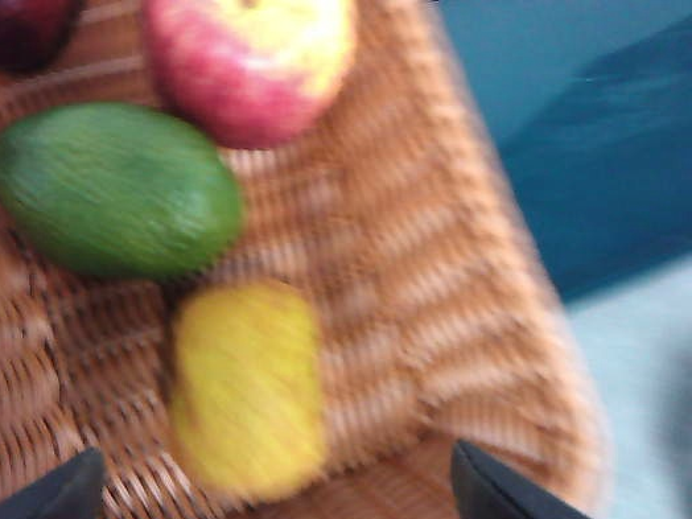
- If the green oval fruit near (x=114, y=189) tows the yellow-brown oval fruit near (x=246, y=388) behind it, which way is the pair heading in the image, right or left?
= left
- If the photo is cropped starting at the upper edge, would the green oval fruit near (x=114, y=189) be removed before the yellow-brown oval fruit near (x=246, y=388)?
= yes
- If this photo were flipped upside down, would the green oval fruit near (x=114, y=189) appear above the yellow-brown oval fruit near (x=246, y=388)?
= no
